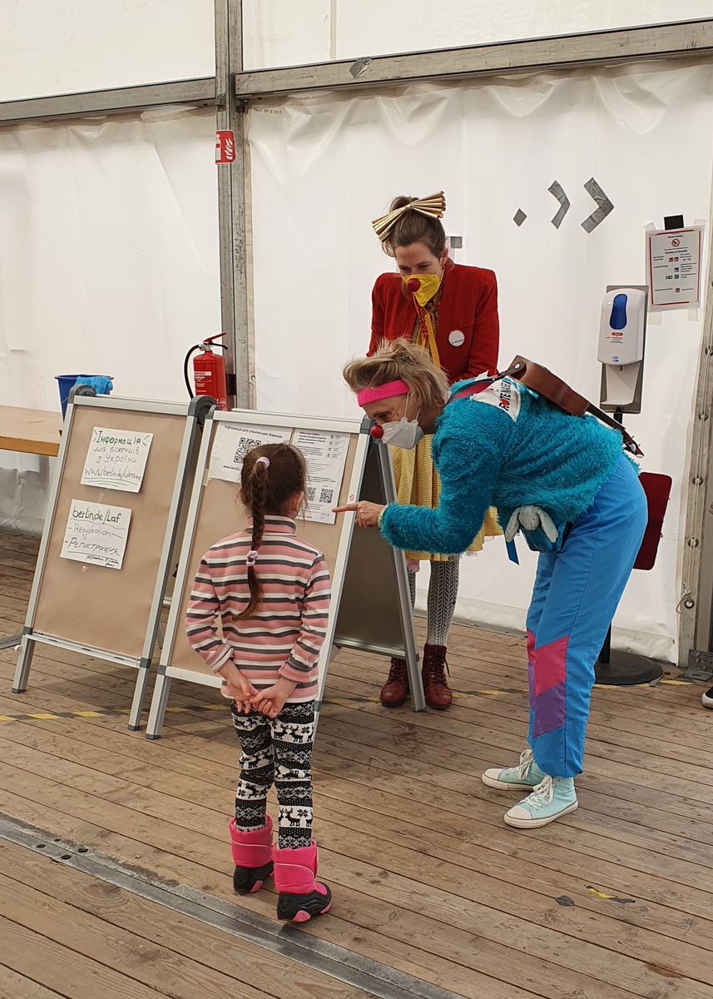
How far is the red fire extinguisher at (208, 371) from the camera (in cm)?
485.2
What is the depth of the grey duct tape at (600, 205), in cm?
403.5
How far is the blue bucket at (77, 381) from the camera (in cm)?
457.0
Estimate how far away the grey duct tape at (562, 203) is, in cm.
412.1
